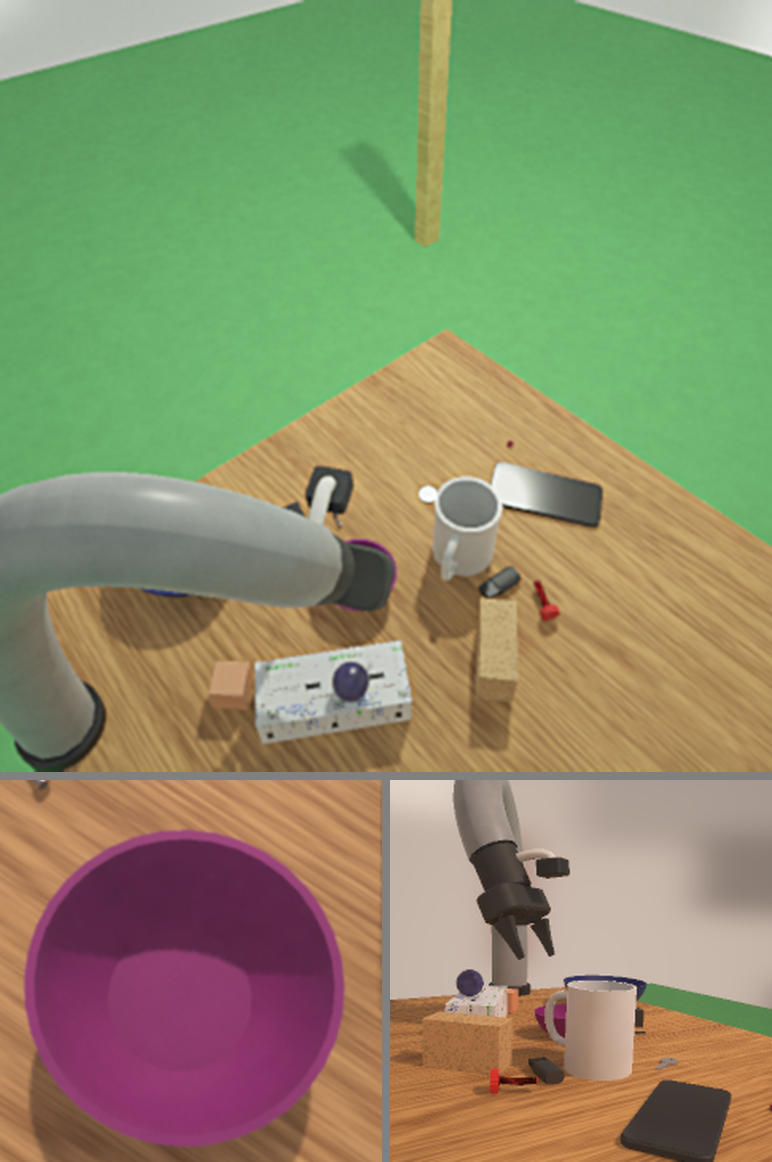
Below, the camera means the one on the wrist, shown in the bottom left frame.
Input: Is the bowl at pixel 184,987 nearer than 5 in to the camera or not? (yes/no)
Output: No
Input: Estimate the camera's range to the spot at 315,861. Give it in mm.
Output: 243 mm
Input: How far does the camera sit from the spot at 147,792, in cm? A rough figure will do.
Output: 24 cm
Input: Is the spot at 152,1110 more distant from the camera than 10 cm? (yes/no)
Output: Yes
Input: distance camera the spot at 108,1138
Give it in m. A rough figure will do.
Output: 0.22 m
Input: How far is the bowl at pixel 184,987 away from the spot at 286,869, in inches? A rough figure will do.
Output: 2 in
